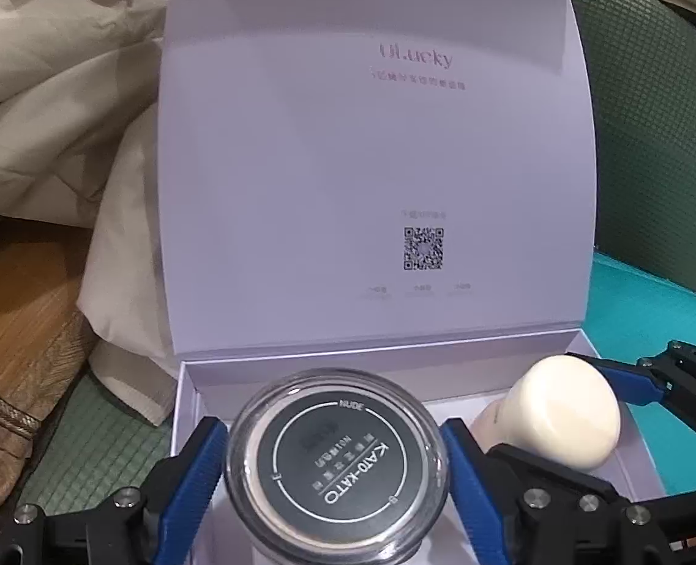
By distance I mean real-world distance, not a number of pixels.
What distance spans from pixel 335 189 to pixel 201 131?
0.210 ft

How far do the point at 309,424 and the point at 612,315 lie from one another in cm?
31.2

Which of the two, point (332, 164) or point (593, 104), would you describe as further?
point (593, 104)

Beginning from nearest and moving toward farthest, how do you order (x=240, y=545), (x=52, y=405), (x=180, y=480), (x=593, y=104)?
(x=180, y=480) → (x=240, y=545) → (x=52, y=405) → (x=593, y=104)

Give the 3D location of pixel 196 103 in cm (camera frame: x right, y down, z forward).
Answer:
(-6.3, -7.8, 13.8)

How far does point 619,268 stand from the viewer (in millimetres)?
335

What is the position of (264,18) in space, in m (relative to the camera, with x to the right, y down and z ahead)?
(-0.035, -0.121, 0.136)

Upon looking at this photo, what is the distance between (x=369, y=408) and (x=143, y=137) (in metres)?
0.167

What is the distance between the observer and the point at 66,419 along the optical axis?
0.176 m

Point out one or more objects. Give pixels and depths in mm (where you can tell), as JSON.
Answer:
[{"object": "black KATO-KATO lid", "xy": [338, 467], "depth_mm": 90}, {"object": "cream padded jacket", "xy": [8, 81]}, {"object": "open white gift box", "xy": [189, 384], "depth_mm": 152}]

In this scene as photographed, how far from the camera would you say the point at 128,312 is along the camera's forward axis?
0.164m

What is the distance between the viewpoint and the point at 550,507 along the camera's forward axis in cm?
6.3

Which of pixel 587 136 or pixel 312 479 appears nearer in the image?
pixel 312 479

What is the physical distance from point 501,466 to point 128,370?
19.8 centimetres

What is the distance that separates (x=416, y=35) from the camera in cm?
15.7

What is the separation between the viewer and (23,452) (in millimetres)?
140

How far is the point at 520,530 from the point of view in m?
0.061

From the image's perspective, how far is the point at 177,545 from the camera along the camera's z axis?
0.063 meters
